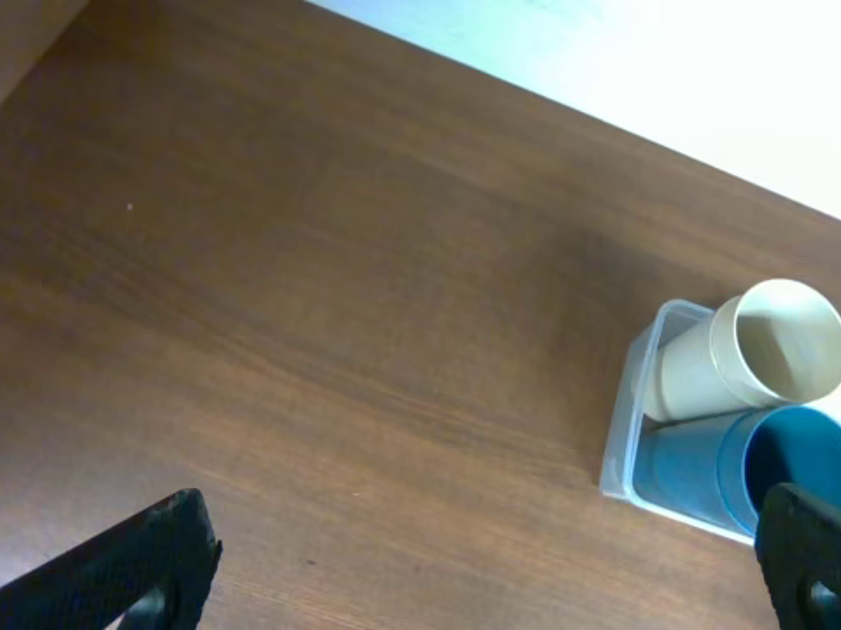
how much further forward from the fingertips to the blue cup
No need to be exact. Roughly 9 in.
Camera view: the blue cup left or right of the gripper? Right.
